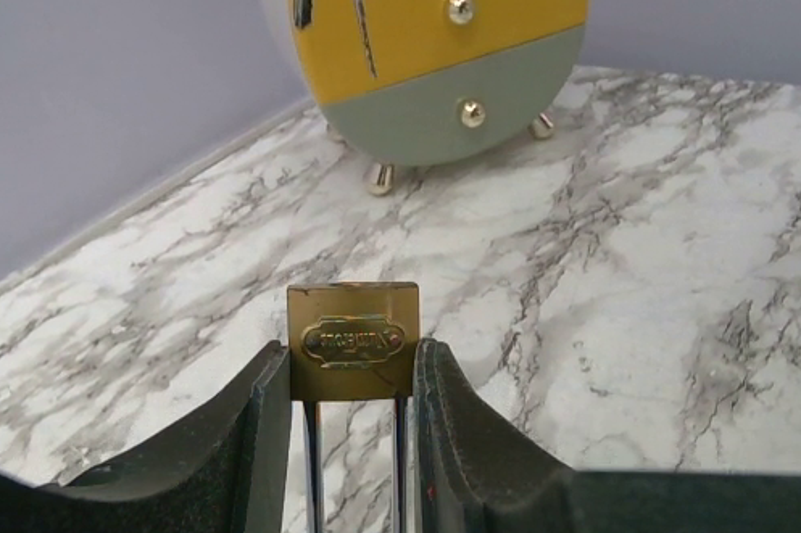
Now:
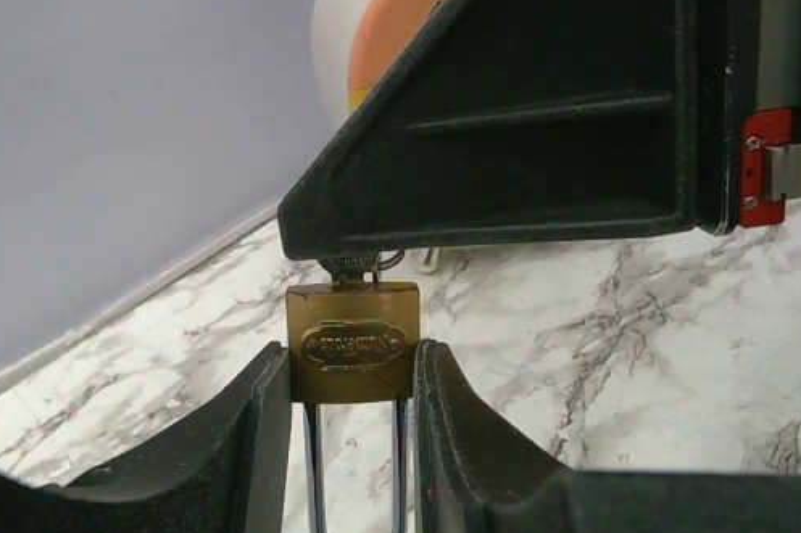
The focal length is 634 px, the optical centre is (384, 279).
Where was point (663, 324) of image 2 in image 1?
[616, 225]
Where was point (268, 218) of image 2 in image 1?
[219, 158]
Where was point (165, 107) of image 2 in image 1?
[104, 37]
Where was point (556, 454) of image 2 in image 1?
[511, 346]
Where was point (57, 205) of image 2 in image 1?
out of view
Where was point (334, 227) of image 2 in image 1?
moved
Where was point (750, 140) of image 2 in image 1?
moved
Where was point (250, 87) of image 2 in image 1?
[194, 21]
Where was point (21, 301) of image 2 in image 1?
out of view
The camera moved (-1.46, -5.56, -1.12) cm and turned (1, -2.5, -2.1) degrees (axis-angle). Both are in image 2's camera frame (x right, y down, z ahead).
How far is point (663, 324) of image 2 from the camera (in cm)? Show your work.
In image 1: (616, 225)
Lens distortion: small
With the camera's turn undone = (616, 225) rotated by (-1, 2.5, 2.1) degrees = (649, 244)
Parallax in y = 244 − 324 = -80 px
Pixels from centre = 244 − 279 = -35 px
Depth = (focal length × move down − pixels from centre × move ahead) / parallax = (634 × (-5.56) − (-35) × (-1.12)) / (-80) = (-3525.04 − 39.2) / (-80) = -3564.24 / (-80) = 44.6 cm
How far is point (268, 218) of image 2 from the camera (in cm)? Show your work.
In image 1: (219, 158)
Lens distortion: small
With the camera's turn undone = (219, 158) rotated by (-1, 2.5, 2.1) degrees = (253, 165)
Parallax in y = 165 − 218 = -53 px
Pixels from centre = 165 − 279 = -114 px
Depth = (focal length × move down − pixels from centre × move ahead) / parallax = (634 × (-5.56) − (-114) × (-1.12)) / (-53) = (-3525.04 − 127.68) / (-53) = -3652.72 / (-53) = 68.9 cm
